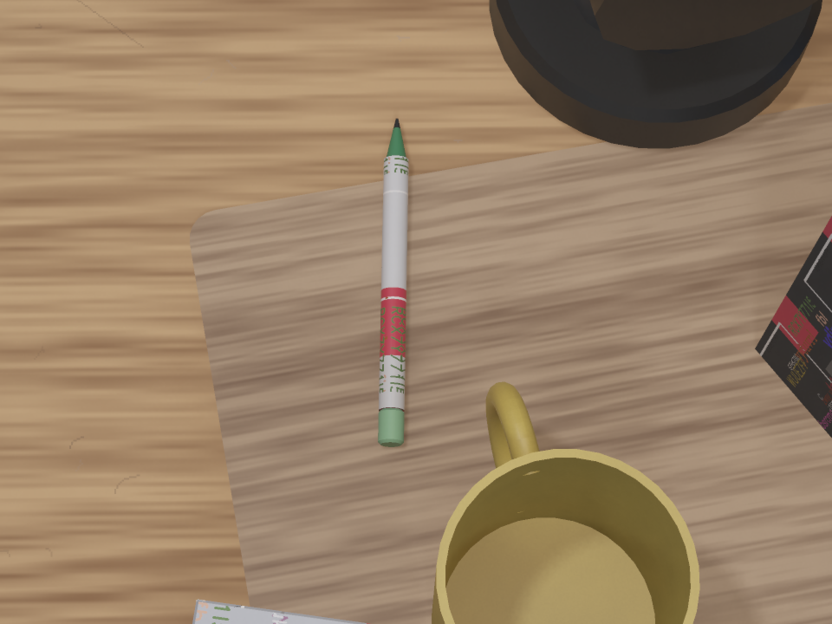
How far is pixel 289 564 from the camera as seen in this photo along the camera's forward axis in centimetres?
79.4

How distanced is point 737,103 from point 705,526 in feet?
0.538

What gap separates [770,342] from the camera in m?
0.801

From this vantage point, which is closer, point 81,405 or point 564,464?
point 564,464

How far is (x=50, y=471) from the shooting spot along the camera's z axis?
80.6 cm

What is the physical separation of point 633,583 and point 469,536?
0.071m

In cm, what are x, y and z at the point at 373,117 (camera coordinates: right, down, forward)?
(-1.7, -7.9, 85.1)

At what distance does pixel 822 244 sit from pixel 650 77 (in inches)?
5.71

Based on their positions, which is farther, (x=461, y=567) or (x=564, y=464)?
(x=461, y=567)

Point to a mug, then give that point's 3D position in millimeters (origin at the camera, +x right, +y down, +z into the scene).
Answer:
[562,538], at (55, 86, 794)

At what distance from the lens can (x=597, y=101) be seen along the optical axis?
0.815 m

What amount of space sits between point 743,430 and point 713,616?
0.073 metres

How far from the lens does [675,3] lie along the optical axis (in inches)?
28.83

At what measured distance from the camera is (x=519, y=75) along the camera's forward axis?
84.3 cm

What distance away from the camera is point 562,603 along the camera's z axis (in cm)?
78.7

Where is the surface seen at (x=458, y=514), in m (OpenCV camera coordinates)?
(0.014, 0.067, 0.696)

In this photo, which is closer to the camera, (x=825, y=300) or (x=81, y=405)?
(x=825, y=300)

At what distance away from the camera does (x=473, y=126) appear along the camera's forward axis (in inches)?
33.46
